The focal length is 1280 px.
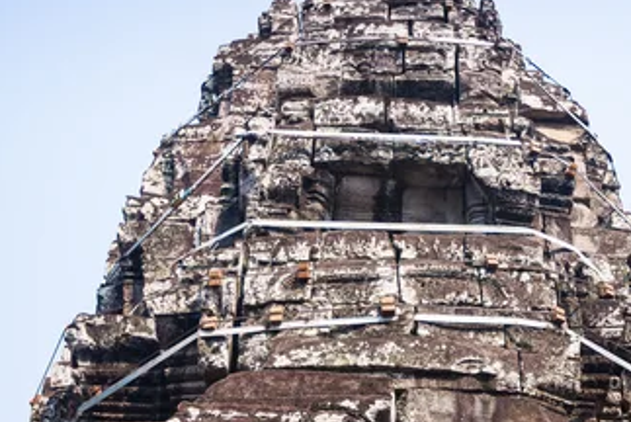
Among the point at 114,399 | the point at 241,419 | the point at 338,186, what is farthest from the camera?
the point at 338,186

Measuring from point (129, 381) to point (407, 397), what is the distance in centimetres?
238

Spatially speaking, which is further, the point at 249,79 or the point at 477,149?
the point at 249,79

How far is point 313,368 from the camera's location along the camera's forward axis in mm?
8025

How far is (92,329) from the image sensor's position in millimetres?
9503

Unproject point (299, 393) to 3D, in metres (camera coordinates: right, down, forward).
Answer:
(-0.09, 1.10, 7.67)

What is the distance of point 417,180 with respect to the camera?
10.9 metres

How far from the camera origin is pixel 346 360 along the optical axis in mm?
8006

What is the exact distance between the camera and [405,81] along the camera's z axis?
11.4 m

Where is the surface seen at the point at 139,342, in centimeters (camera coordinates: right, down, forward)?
(-127, 96, 935)

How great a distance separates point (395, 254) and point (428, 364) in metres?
1.33

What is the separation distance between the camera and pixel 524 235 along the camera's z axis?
974cm

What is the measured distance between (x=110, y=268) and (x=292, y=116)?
2.88 metres

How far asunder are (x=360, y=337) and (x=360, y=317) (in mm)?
208

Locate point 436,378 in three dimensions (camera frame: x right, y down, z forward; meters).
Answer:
(0.74, 1.02, 7.80)

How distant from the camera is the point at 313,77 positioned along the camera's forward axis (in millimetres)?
11395

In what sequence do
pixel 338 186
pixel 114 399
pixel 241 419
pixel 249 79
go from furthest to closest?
pixel 249 79, pixel 338 186, pixel 114 399, pixel 241 419

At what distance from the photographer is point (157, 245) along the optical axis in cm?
1195

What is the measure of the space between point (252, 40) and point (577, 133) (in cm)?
472

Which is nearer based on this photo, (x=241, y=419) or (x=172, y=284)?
(x=241, y=419)

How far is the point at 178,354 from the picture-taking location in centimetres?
902

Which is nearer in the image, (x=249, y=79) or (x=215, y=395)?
(x=215, y=395)

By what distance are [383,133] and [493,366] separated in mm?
3318
